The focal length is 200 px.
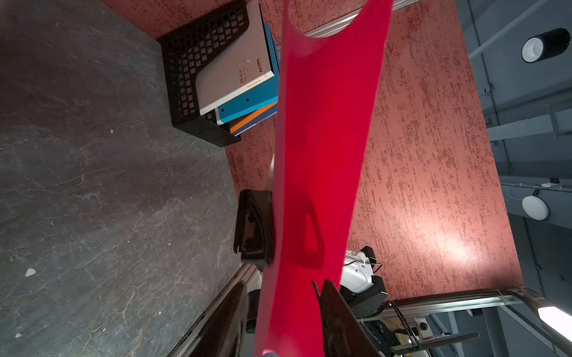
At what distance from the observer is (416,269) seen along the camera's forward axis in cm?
75.9

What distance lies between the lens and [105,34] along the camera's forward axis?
16.81 inches

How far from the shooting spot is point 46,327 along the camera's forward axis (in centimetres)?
25.2

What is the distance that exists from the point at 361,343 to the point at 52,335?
40.0 centimetres

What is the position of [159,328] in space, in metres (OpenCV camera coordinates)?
(-0.242, 0.276, 0.390)

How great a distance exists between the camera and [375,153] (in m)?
0.77

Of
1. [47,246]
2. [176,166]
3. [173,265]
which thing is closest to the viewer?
[47,246]

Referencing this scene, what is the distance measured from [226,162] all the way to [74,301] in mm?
583

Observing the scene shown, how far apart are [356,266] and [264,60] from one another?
47.2 cm

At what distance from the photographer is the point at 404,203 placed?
0.76 m

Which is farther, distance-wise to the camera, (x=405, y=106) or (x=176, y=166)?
(x=405, y=106)

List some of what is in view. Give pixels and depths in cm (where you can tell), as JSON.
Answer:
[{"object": "black file rack", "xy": [182, 77], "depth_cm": 57.4}, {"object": "paper", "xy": [322, 139]}]

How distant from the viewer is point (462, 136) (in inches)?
27.63

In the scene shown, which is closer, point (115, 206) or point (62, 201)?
point (62, 201)

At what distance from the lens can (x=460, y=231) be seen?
72.3 centimetres

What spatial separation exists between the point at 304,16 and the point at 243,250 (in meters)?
0.76

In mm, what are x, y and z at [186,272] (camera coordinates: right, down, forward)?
(-236, 216, 488)

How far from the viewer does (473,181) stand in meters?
0.70
